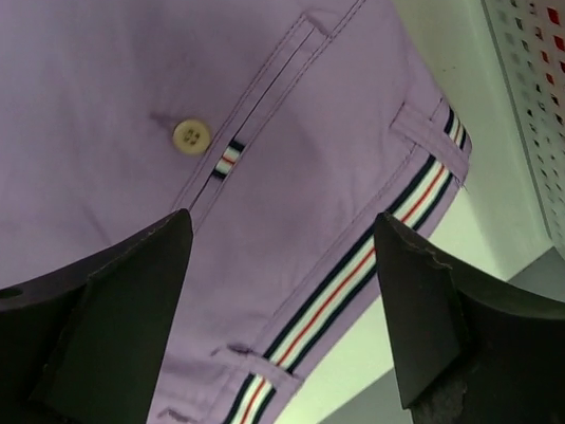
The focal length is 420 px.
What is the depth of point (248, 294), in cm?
22.0
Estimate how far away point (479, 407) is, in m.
0.068
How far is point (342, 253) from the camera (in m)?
0.220
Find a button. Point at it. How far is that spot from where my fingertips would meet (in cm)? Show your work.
Where the fingertips would meet: pixel (281, 222), depth: about 14.9 cm
Button: pixel (191, 135), depth: about 17.7 cm
Forward = object depth - fingertip depth = 17.7 - 14.9 = 2.8 cm
Right of the fingertips: about -4.0 cm
Down from the fingertips: about -3.4 cm
Total distance = sqrt(forward^2 + right^2 + down^2) = sqrt(2.8^2 + (-4.0)^2 + (-3.4)^2) = 5.9 cm
